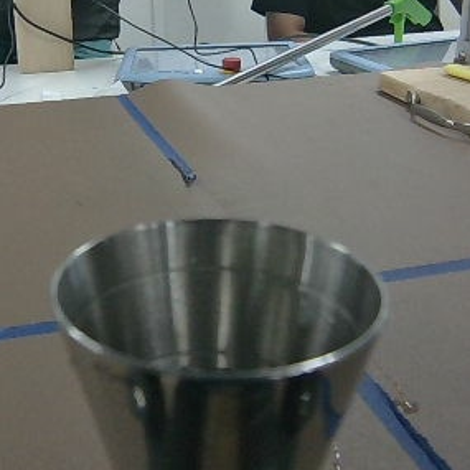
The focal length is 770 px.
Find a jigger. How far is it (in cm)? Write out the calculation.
Pixel: (223, 414)
Edge pixels: (76, 371), (361, 371)
Size in pixels = 361 − 76 = 285 px
Real size ≈ 5.9 cm
Depth = focal length × real size ÷ size in pixels = 770 × 5.9 ÷ 285 = 15.9 cm
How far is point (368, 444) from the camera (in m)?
0.266
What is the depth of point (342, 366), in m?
0.150
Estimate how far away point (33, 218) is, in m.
0.462
